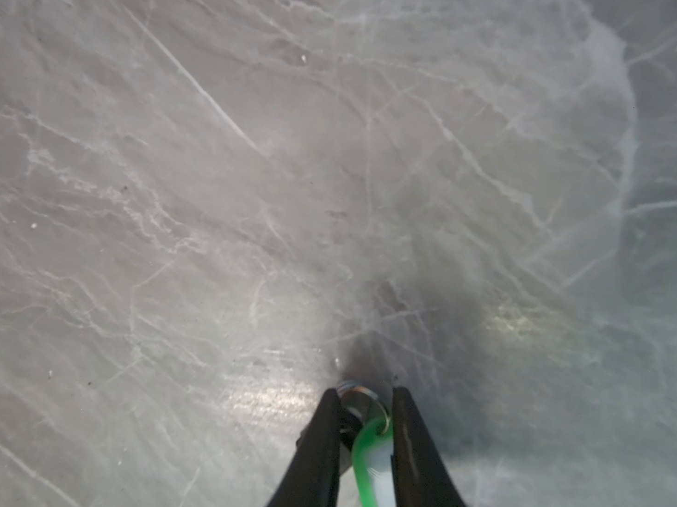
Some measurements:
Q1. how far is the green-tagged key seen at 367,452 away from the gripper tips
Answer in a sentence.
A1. Right now, the green-tagged key seen at 367,452 is 14 millimetres from the gripper tips.

